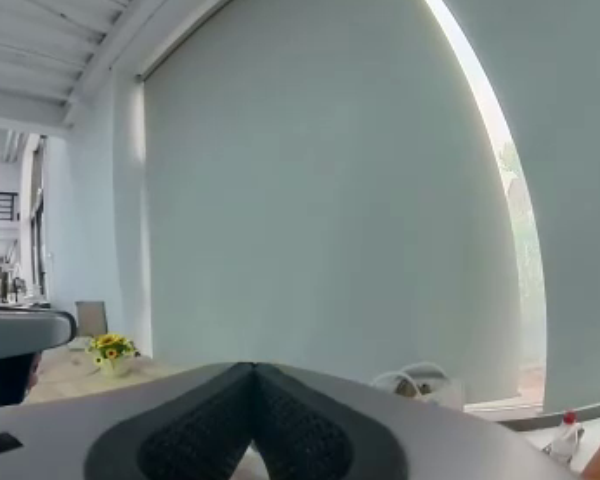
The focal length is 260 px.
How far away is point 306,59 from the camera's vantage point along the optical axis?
94.8cm

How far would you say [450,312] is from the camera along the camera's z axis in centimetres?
75.7

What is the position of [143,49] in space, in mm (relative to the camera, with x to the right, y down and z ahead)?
(-1006, -1303, 1336)

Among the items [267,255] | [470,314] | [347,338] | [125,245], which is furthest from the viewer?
[125,245]

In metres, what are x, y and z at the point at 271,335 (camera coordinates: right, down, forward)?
(-0.111, 0.393, 1.041)

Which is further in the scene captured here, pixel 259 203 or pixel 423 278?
pixel 259 203

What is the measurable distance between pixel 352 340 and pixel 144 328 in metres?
1.19

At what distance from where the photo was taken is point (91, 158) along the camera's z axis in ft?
5.05

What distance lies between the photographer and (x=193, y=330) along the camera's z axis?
1273 mm

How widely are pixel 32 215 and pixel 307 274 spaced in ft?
23.92

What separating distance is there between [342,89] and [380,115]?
0.588 ft

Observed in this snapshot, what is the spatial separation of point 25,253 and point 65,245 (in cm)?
485.3

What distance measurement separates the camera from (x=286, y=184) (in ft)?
3.28

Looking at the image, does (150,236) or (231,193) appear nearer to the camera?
(231,193)

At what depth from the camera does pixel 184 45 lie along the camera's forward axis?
4.276 ft

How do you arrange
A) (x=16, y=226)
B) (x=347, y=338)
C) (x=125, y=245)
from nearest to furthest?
1. (x=347, y=338)
2. (x=125, y=245)
3. (x=16, y=226)

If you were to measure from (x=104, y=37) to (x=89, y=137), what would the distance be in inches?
31.28

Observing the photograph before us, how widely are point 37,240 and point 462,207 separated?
23.038 feet

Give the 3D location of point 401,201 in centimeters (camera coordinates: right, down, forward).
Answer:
(32.1, -11.9, 81.9)

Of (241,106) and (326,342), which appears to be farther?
(241,106)

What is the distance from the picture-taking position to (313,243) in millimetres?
958

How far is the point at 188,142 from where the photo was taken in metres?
1.27

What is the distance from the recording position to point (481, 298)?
718mm
